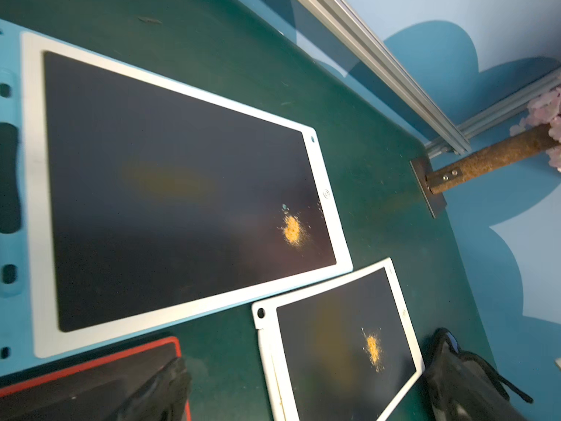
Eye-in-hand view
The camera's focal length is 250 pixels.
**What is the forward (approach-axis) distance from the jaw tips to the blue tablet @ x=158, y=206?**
Around 4 in.

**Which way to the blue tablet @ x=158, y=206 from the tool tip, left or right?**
Left.

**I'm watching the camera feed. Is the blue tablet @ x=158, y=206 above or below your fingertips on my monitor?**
Above.

